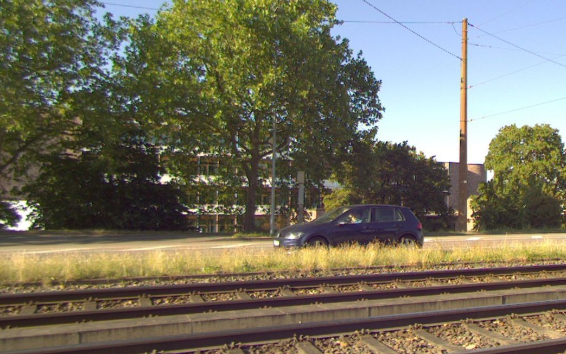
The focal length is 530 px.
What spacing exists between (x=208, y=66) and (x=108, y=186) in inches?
296

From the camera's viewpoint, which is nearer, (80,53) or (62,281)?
(62,281)

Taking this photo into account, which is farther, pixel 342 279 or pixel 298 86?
pixel 298 86

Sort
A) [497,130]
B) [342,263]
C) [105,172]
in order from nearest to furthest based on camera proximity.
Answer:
1. [342,263]
2. [105,172]
3. [497,130]

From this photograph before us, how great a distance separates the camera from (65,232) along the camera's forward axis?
24142 mm

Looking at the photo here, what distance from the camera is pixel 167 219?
28.7 meters

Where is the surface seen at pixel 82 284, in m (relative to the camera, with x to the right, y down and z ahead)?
(-2.64, 1.40, 7.78)

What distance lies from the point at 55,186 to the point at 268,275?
2068cm

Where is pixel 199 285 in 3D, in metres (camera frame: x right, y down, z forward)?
(-1.17, 1.53, 8.09)

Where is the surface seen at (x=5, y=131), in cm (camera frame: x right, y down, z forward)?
(-1206, -192, 2655)

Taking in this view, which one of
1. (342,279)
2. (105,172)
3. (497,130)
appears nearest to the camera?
(342,279)

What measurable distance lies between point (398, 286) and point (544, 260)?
4.48 meters

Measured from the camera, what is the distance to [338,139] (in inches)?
1197

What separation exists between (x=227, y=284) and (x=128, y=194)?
67.6ft

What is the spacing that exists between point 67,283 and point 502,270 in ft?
24.3

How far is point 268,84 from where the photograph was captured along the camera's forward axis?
2445 centimetres

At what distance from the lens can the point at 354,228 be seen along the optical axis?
14033 mm

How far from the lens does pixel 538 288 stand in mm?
7019

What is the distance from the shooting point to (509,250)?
11798mm

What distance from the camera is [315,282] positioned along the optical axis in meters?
8.49

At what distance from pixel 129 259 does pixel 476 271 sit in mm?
6208

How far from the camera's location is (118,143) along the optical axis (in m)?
28.3

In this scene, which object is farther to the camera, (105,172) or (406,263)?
(105,172)
